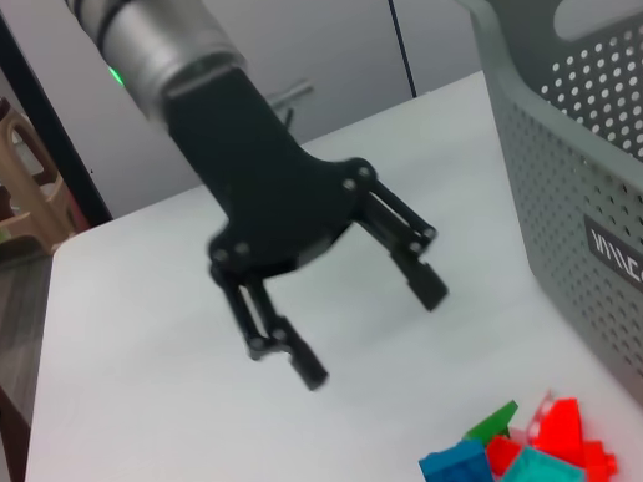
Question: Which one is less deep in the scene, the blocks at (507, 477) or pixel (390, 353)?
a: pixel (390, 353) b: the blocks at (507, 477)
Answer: b

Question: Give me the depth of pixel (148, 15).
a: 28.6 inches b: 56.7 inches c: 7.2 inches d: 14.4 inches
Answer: d

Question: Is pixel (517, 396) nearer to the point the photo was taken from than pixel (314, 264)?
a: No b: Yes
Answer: b

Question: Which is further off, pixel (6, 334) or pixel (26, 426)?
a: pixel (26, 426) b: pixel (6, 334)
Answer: b

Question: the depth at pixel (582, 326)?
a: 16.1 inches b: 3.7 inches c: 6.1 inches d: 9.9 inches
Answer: a

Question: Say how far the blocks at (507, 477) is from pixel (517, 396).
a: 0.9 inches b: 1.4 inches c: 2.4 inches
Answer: c

